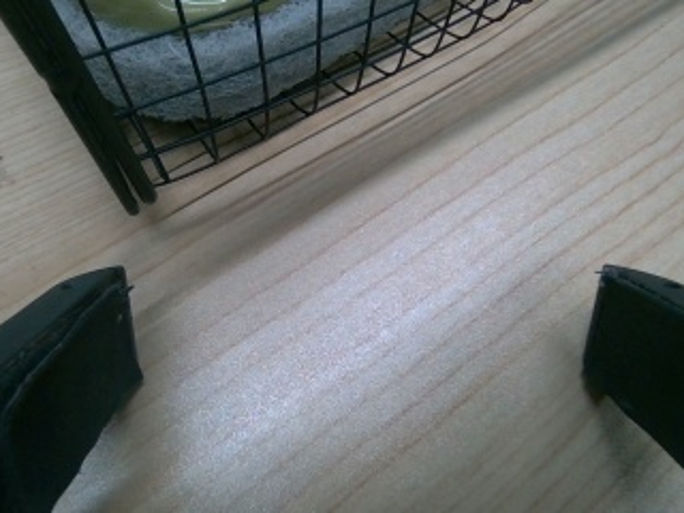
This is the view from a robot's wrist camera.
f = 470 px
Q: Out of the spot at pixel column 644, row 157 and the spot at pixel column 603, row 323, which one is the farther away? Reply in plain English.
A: In terms of distance to the camera, between the spot at pixel column 644, row 157 and the spot at pixel column 603, row 323 the larger belongs to the spot at pixel column 644, row 157.
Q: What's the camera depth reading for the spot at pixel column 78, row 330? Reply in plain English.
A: The spot at pixel column 78, row 330 has a depth from the camera of 6.4 centimetres.
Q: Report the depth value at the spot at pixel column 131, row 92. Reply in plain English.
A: Measured from the camera, the spot at pixel column 131, row 92 is 10.3 centimetres away.
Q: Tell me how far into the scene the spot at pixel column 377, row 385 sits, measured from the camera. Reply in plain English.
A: Seen from the camera, the spot at pixel column 377, row 385 lies at a depth of 9.6 centimetres.
